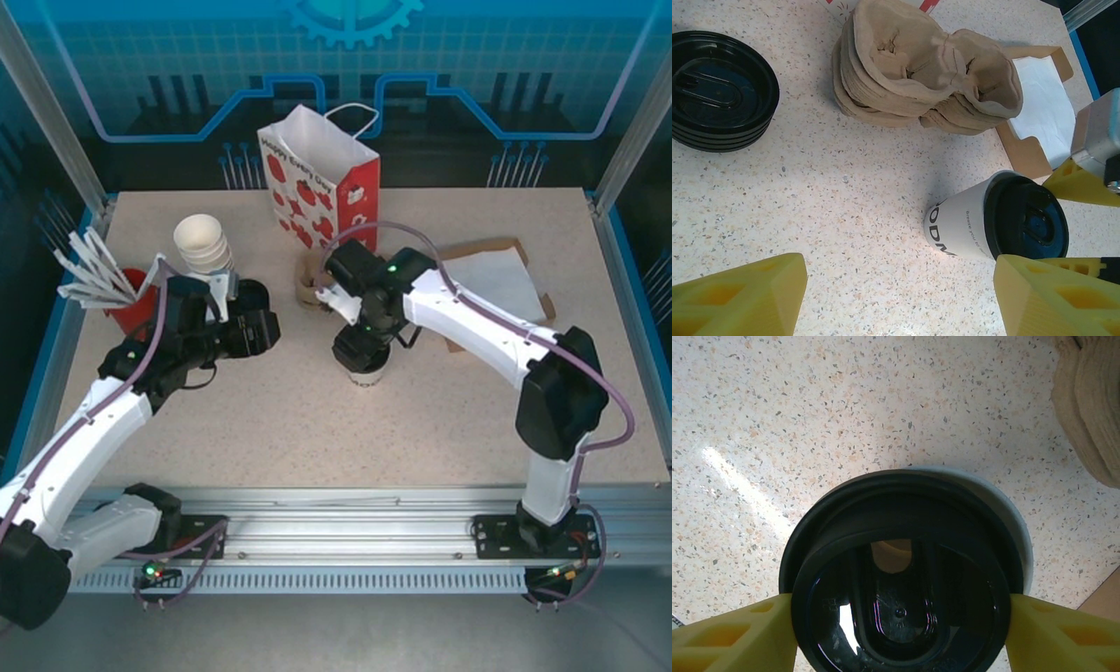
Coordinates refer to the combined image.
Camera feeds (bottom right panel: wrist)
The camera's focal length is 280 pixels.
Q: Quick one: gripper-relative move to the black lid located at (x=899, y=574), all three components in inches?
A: left by 0.0 inches; up by 0.6 inches; forward by 0.0 inches
